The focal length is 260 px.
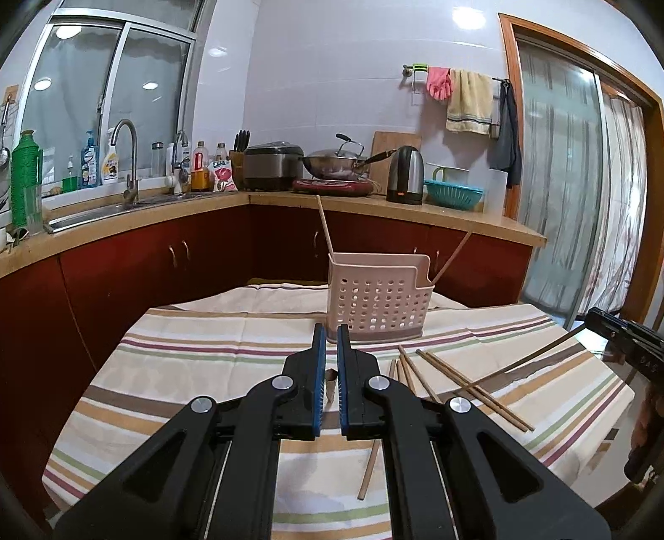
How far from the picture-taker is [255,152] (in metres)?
1.063

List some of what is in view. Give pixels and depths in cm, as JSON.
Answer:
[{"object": "striped tablecloth", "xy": [197, 359], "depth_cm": 35.7}, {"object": "pink perforated basket", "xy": [378, 304], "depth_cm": 41.5}, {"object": "red-fronted kitchen counter", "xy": [416, 209], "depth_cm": 80.8}]

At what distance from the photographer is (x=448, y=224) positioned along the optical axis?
2.440 ft

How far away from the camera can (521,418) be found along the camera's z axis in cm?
25.2

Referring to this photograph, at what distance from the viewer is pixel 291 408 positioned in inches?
2.66

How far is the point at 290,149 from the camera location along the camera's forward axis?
1117 mm

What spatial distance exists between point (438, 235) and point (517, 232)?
0.884 ft

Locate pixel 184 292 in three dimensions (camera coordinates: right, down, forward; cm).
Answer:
(-49.4, 7.5, 76.7)

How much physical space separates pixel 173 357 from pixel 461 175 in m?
1.195

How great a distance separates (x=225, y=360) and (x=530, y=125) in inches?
72.54

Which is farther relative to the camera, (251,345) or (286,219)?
(286,219)

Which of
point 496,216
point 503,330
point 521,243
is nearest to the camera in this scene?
point 503,330

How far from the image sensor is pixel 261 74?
1.364 m

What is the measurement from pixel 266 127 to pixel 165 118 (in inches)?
26.41

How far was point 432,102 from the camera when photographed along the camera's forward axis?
1079 millimetres

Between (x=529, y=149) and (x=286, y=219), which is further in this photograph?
(x=529, y=149)

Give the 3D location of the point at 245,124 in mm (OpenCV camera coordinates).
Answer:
(-597, -1007, 1524)

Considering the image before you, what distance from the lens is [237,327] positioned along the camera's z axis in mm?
450
